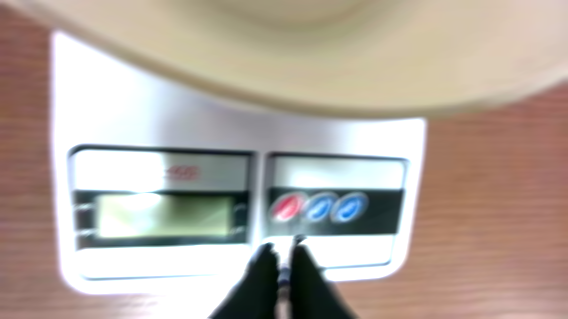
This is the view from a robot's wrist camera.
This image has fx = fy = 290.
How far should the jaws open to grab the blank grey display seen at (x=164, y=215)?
about 1.7 centimeters
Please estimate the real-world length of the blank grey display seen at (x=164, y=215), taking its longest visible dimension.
about 5.0 centimeters
